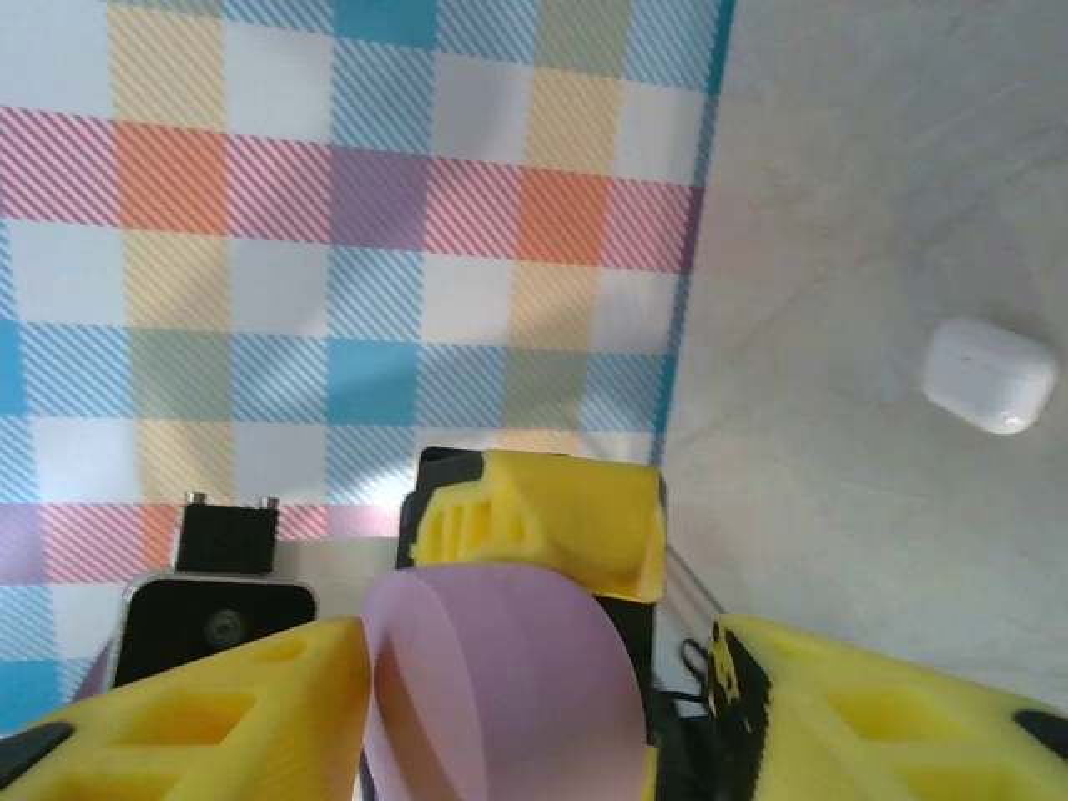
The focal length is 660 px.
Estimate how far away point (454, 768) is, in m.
0.075
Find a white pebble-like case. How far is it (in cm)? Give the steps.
Position in the image: (988, 372)
Opposite edges: (964, 419), (1008, 331)
Apparent size = √((1008 - 964)² + (419 - 331)²) = 98 px
Real size ≈ 4.3 cm
Distance from the camera = focal length · real size / apparent size = 660 · 4.3 / 98 = 29.0 cm
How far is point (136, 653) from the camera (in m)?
0.137
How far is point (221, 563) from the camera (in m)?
0.158
